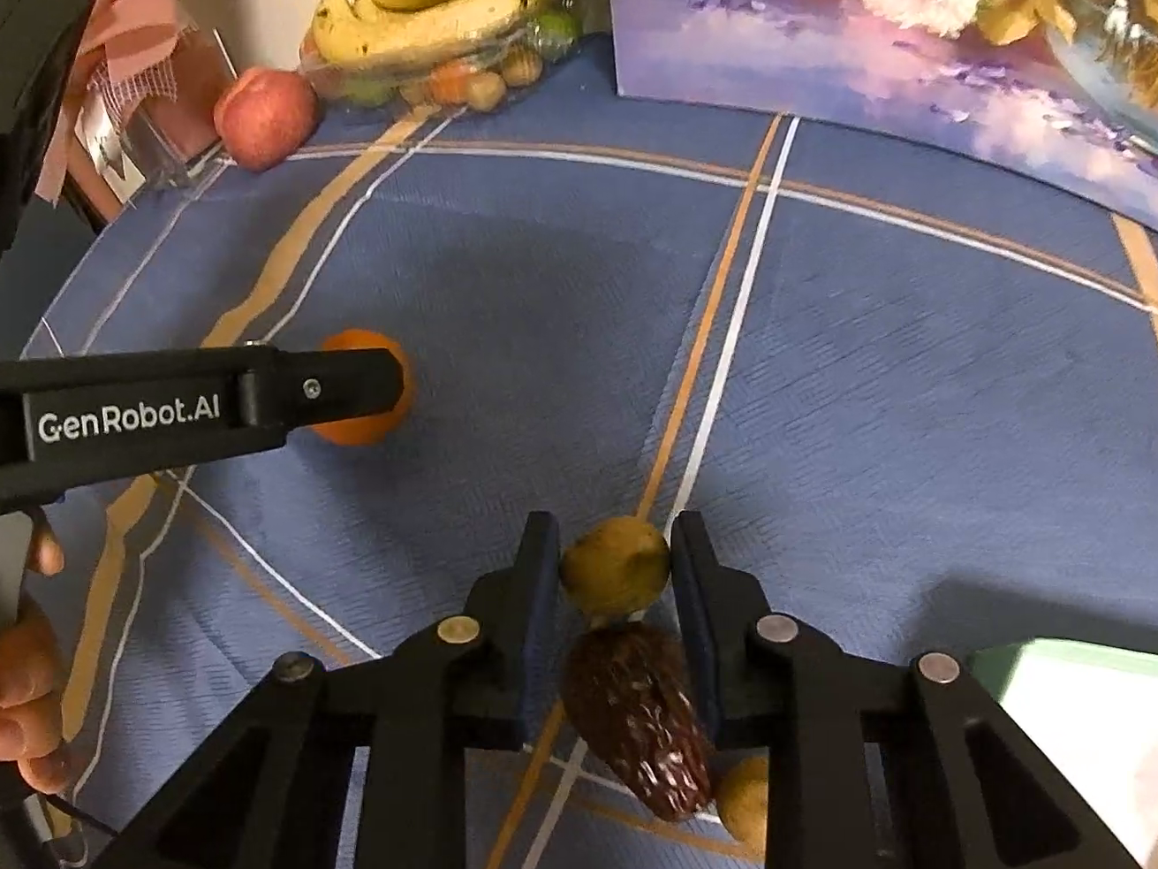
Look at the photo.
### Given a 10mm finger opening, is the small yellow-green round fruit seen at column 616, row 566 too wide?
yes

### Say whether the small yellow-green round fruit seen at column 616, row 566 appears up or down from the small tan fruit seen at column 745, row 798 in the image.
up

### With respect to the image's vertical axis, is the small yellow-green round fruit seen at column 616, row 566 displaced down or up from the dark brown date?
up

